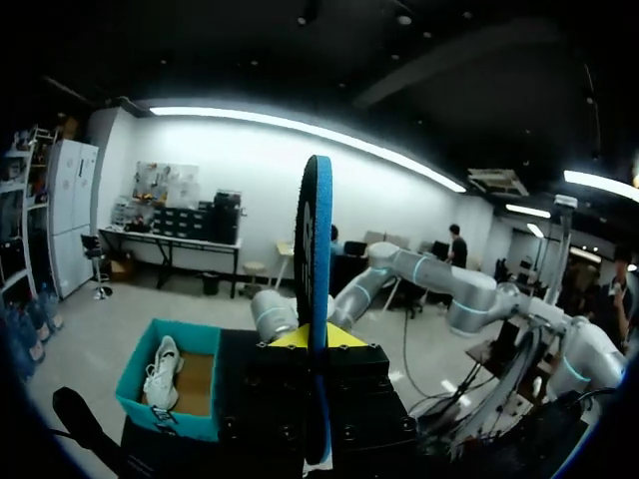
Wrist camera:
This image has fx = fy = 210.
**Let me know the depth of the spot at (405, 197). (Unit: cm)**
375.9 centimetres

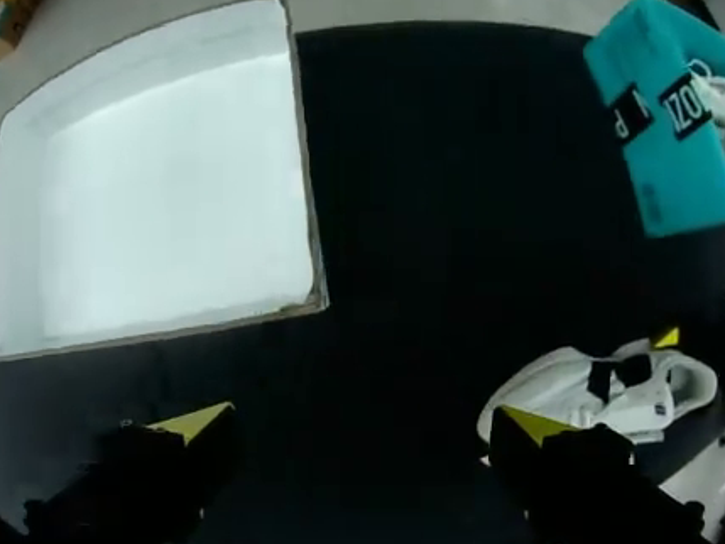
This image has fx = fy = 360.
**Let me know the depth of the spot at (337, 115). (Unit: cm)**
34.4 centimetres

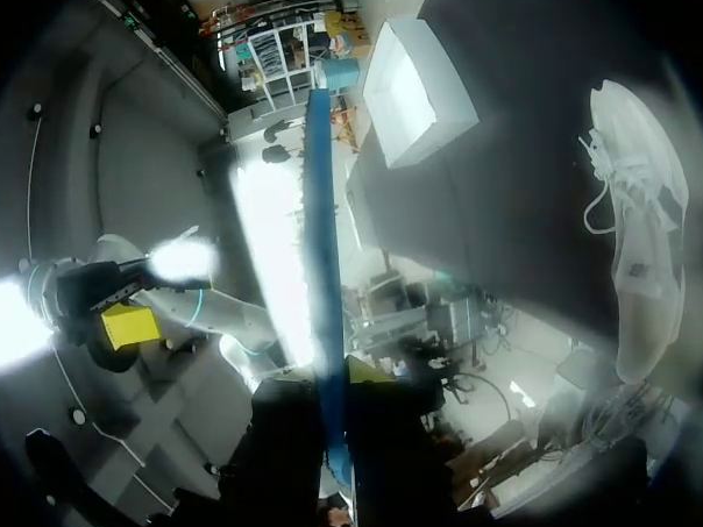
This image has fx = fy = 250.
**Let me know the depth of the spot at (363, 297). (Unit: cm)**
462.2 centimetres

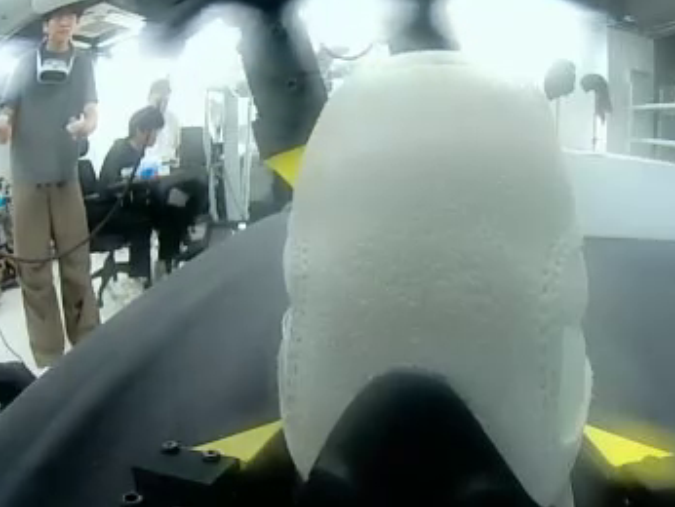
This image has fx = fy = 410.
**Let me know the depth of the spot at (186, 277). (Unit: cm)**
35.3 centimetres

